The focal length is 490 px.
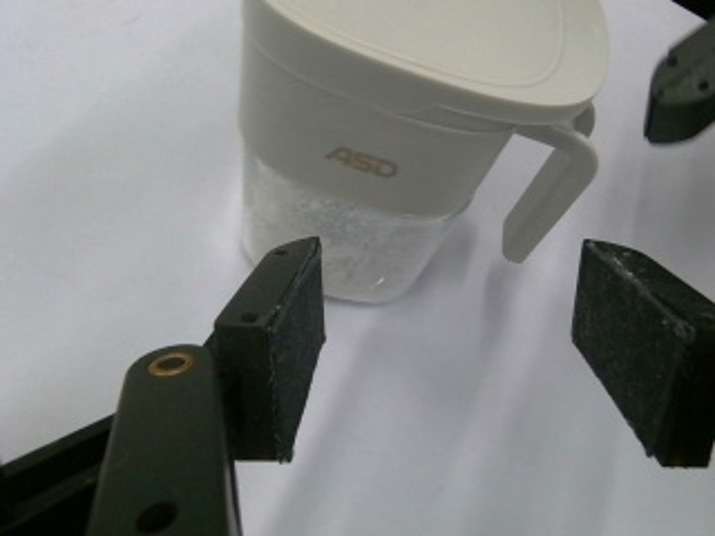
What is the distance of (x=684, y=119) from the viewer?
0.414ft

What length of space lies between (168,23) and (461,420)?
0.751 feet

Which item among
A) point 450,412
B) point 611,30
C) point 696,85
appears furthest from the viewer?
point 611,30

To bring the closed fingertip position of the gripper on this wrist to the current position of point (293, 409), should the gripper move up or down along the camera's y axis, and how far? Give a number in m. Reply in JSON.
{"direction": "down", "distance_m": 0.022}

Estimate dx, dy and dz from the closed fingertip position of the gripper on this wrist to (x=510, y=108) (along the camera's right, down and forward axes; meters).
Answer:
(0.013, -0.037, -0.006)

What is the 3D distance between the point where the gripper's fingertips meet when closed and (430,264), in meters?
0.10

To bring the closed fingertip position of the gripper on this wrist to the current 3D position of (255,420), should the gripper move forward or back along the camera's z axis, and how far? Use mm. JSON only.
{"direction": "back", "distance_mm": 34}

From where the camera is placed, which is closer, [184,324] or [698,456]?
[698,456]

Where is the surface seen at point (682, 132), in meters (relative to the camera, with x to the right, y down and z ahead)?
(0.093, -0.039, 0.130)

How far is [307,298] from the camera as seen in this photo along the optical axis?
93 millimetres

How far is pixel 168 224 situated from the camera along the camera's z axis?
195 mm

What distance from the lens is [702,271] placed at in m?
0.24

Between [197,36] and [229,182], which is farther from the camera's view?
[197,36]

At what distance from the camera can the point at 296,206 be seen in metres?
0.15

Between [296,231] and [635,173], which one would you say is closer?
[296,231]

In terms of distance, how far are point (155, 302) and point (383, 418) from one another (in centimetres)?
9.2

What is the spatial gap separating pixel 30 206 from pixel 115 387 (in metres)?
0.08

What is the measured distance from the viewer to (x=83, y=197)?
0.635ft

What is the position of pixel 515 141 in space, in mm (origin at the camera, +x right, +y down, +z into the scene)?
(86, -69, 256)

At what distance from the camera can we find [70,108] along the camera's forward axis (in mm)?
210

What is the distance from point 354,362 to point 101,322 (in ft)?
0.29

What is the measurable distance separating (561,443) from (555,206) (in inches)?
3.82

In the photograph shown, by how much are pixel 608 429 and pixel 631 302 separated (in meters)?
0.14

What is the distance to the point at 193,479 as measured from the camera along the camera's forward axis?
5.3 centimetres

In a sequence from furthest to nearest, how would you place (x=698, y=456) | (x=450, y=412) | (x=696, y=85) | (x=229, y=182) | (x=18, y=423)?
(x=229, y=182) → (x=450, y=412) → (x=18, y=423) → (x=696, y=85) → (x=698, y=456)

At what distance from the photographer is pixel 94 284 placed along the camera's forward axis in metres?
0.18

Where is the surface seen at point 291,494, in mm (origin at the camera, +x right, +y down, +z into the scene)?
(-21, 74, 160)
